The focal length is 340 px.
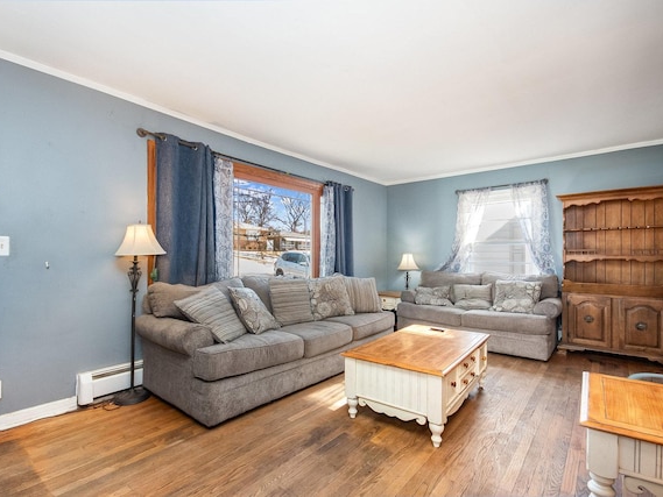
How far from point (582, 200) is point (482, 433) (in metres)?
3.28

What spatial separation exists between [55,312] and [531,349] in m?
4.46

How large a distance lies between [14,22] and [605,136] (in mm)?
5214

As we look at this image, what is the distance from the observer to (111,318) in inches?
108

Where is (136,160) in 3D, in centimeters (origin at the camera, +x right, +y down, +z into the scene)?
(-167, -76, 290)

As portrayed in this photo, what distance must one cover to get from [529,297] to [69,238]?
469 cm

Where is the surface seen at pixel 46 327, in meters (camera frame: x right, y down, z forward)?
(-2.04, 0.57, 2.40)

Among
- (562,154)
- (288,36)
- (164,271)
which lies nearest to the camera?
(288,36)

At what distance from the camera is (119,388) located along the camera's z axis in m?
2.74

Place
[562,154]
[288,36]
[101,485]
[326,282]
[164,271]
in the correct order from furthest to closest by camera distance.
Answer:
[562,154], [326,282], [164,271], [288,36], [101,485]

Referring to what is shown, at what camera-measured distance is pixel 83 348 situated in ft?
8.46

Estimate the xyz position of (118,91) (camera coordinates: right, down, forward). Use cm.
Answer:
(-174, -128, 275)

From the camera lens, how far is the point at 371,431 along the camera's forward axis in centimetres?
226

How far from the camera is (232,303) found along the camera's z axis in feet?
9.38

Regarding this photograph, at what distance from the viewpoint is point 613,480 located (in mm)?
1264

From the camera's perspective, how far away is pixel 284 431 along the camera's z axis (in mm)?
2225

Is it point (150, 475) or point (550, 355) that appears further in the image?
point (550, 355)

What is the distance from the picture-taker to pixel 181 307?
254 centimetres

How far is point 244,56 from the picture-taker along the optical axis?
7.46 feet

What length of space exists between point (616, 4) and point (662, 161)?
10.5 ft

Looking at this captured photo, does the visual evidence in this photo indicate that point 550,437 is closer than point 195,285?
Yes

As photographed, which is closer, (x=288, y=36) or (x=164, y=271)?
(x=288, y=36)

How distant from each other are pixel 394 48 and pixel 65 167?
8.16 feet
